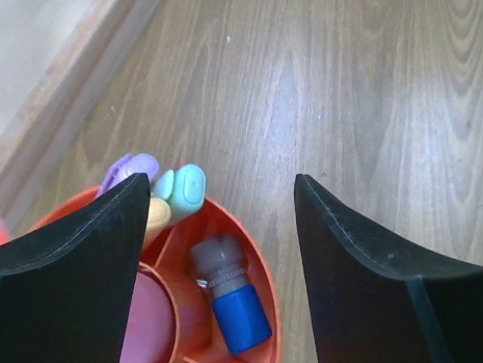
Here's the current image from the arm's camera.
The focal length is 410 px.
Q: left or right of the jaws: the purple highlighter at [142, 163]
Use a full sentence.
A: Relative to the end effector, the purple highlighter at [142, 163] falls on the left.
